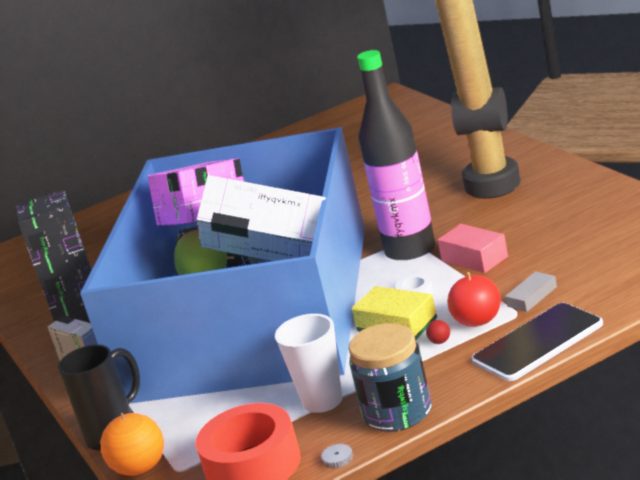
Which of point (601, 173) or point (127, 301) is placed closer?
point (127, 301)

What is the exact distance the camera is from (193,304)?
1.638m

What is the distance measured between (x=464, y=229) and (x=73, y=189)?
0.778 meters

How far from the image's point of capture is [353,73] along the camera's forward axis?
98.66 inches

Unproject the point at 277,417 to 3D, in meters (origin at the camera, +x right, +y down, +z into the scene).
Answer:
(-0.049, 0.204, 1.527)

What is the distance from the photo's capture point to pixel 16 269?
2172 mm

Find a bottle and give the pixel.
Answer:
(393, 169)

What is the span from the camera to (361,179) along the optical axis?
2187 mm

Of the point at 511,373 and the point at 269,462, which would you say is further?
the point at 511,373

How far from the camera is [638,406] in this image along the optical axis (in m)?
2.705

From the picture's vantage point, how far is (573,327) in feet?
5.367

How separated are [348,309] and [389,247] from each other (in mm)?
170

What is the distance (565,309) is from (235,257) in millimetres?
511

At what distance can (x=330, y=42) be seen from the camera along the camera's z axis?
2.462 m

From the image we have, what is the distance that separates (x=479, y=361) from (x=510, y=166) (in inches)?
19.41

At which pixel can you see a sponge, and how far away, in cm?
(395, 309), 170.7 cm

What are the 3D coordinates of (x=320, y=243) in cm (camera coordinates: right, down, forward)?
(0.1, 0.4, 163.9)

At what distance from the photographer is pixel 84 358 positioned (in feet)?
5.416

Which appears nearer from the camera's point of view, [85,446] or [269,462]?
[269,462]
